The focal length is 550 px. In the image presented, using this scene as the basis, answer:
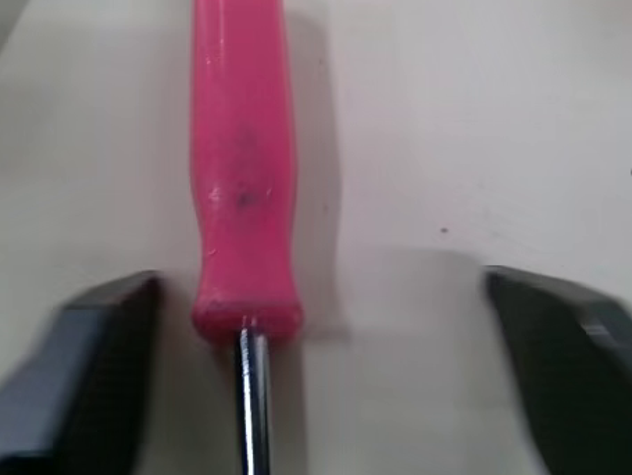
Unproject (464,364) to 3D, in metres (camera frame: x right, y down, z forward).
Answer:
(0.025, 0.022, 0.095)

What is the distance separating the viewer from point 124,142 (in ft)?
0.356

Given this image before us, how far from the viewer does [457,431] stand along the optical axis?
0.294 ft

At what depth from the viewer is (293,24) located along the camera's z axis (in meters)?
0.126

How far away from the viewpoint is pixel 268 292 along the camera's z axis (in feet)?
0.286

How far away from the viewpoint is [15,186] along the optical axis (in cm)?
10.2

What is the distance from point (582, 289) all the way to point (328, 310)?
0.132 ft

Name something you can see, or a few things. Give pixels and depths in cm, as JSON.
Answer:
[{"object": "pink handle", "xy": [243, 146], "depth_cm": 9.7}, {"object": "metal shaft", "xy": [254, 467], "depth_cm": 7.8}]

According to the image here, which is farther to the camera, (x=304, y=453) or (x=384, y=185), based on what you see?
(x=384, y=185)

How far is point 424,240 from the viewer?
104 millimetres

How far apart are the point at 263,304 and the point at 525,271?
49 millimetres

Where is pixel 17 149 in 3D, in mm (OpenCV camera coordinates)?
(-60, -18, 106)

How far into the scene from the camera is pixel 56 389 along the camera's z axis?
0.199 ft

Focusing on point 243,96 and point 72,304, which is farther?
point 243,96

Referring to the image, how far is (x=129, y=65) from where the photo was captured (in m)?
0.118

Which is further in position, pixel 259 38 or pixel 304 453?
pixel 259 38

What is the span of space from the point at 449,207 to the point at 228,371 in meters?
0.052

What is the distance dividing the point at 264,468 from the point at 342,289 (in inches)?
1.33
